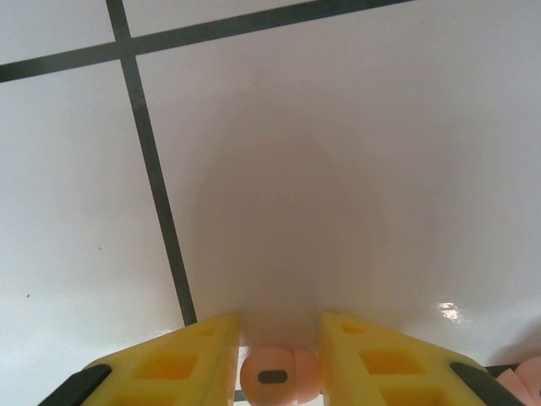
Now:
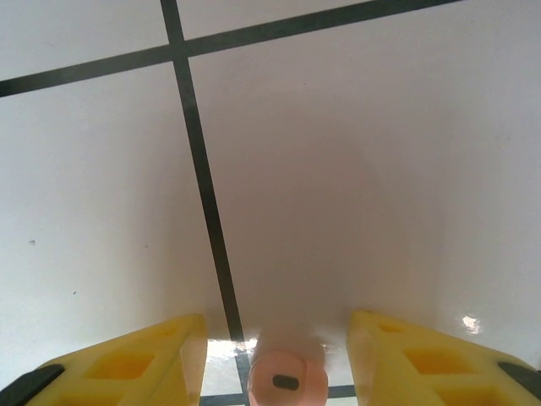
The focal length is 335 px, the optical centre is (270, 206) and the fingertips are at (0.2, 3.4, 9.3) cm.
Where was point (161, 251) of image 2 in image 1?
[115, 253]
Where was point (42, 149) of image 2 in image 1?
out of view
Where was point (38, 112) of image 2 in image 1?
out of view
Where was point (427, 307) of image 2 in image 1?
[395, 305]
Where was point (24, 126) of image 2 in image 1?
out of view
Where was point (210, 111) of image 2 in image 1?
[161, 110]
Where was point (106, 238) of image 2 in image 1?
[57, 240]
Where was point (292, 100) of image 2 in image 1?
[243, 100]
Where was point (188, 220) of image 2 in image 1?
[140, 221]
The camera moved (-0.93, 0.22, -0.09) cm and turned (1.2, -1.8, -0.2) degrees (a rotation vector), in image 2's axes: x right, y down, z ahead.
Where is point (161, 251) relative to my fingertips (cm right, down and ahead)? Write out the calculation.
Same point in image 1: (115, 253)
Lens distortion: small
Corrected for the turn = (115, 253) rotated by (-1.2, 1.8, 0.2) degrees = (127, 259)
Disparity in x = 127 - 161 = -34 px
Pixels from centre = 127 - 270 = -143 px
Depth = (focal length * move right - pixels from centre * move ahead) / disparity = (335 * (-0.93) - (-143) * (-0.09)) / (-34) = (-311.55 - 12.87) / (-34) = -324.42 / (-34) = 9.5 cm
Right of the camera = (x - centre x) * depth / focal length = (161 - 270) * 9.5 / 335 = -3.1 cm
Down from the camera = (y - centre y) * depth / focal length = (251 - 206) * 9.5 / 335 = 1.3 cm
From the fingertips = (right, down, depth) - fingertips = (-3.1, 1.3, 9.5) - (0.2, 3.4, 9.3) = (-3.3, -2.1, 0.2) cm
If I closed now, would that point be between the fingertips? no
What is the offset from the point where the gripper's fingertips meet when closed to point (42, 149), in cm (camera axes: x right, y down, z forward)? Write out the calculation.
Same point in image 1: out of view, so can't triangulate
Depth by eye: about 9.1 cm
Right of the camera = (x - centre x) * depth / focal length = (42 - 270) * 9.1 / 335 = -6.2 cm
Down from the camera = (y - centre y) * depth / focal length = (149 - 206) * 9.1 / 335 = -1.5 cm
From the fingertips = (right, down, depth) - fingertips = (-6.2, -1.5, 9.1) - (0.2, 3.4, 9.3) = (-6.4, -4.9, -0.2) cm
If I closed now, would that point be between the fingertips? no
